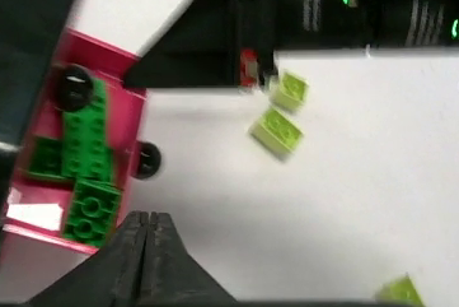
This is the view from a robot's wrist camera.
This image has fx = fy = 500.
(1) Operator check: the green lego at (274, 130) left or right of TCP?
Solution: Easy: right.
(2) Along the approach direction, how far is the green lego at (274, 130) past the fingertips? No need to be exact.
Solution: About 29 centimeters.
